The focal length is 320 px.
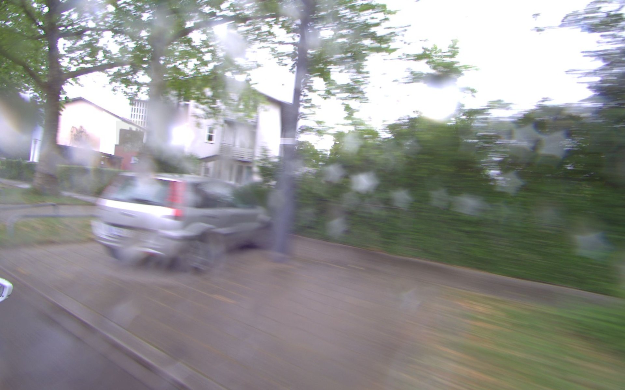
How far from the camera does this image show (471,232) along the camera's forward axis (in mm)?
7851

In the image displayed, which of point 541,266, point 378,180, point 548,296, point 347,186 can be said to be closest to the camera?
point 548,296

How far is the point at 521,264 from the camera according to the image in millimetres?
7339

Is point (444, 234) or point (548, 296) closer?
point (548, 296)

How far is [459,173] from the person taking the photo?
27.0 feet

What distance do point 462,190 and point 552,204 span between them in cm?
187

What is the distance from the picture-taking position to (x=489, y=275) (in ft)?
24.5

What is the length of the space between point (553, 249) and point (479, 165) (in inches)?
95.6

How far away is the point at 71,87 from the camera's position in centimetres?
2307

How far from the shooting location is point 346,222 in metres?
9.77

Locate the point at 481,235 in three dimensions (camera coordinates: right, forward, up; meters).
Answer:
(4.07, 7.81, -0.75)

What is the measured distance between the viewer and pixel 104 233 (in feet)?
16.2

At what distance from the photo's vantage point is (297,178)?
6355 mm

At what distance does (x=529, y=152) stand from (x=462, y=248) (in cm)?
258

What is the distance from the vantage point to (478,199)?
7880 mm

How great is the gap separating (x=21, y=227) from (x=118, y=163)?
27.2 m

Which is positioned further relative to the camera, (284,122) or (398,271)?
(398,271)

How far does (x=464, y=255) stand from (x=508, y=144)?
273cm

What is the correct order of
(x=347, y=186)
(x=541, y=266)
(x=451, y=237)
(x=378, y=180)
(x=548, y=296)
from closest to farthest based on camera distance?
(x=548, y=296)
(x=541, y=266)
(x=451, y=237)
(x=378, y=180)
(x=347, y=186)

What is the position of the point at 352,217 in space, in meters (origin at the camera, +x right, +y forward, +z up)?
(1.15, 9.46, -0.40)

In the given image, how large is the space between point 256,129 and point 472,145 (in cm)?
2160

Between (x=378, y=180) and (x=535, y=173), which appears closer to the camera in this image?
(x=535, y=173)

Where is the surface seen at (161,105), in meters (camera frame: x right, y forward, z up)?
(-4.36, 9.17, 2.70)
